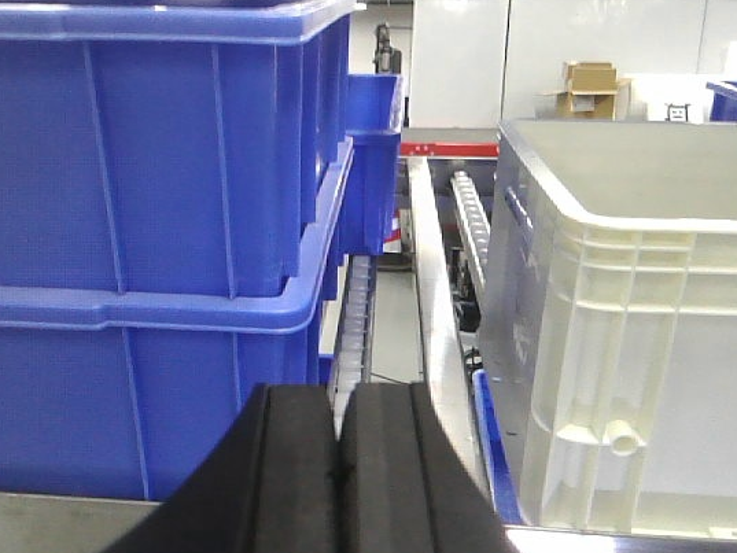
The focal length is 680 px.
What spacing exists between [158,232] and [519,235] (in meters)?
0.269

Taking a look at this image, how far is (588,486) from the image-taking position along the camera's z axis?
42.1cm

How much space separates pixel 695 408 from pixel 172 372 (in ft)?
1.009

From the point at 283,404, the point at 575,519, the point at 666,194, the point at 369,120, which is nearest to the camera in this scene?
the point at 283,404

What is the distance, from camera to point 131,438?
1.343ft

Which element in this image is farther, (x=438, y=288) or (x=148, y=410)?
(x=438, y=288)

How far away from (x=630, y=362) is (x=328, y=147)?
1.165 ft

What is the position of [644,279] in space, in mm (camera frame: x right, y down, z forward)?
(146, 1, 368)

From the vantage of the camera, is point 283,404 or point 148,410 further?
point 148,410

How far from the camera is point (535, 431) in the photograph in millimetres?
438

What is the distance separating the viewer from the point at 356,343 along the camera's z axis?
2.384ft

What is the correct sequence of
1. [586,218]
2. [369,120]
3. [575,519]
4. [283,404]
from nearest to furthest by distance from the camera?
[283,404] → [586,218] → [575,519] → [369,120]

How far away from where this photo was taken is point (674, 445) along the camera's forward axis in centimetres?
41.0

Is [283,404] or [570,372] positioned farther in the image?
[570,372]

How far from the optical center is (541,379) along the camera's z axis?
0.425 metres

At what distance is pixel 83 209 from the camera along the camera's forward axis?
0.367m

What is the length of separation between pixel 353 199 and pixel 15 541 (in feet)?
1.995

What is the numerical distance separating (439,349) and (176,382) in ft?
0.852

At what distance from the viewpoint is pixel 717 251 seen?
1.172 ft

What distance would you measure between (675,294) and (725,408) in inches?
3.34

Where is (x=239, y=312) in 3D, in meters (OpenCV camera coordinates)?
(-0.075, 0.021, 0.393)

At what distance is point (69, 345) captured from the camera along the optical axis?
36.1 cm

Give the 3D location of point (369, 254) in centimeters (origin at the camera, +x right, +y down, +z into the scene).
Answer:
(0.2, -3.3, 101.1)
